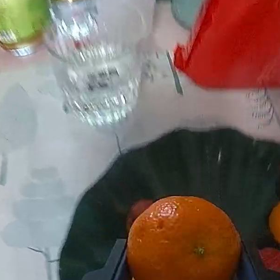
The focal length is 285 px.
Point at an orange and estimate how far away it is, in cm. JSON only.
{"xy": [184, 251], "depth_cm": 10.0}
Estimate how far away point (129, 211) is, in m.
0.196
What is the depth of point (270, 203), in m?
0.238
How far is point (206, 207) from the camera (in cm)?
11.2
